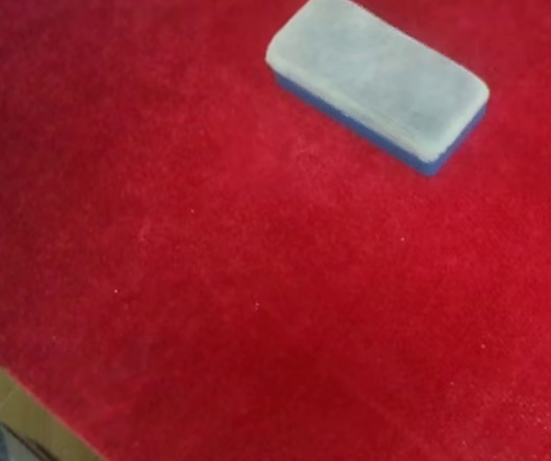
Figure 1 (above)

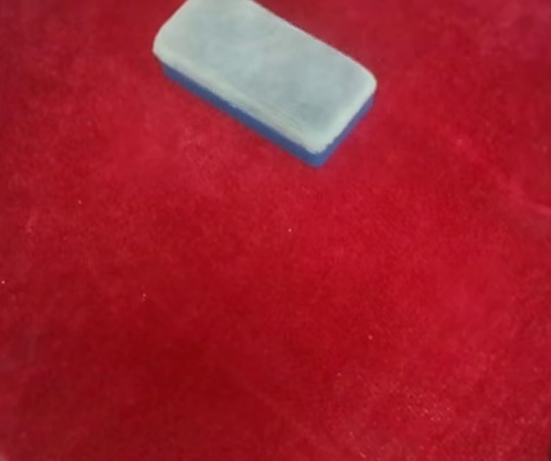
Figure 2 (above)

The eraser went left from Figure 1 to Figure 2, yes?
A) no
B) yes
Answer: B
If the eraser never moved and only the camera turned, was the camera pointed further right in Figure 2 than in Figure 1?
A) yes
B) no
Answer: A
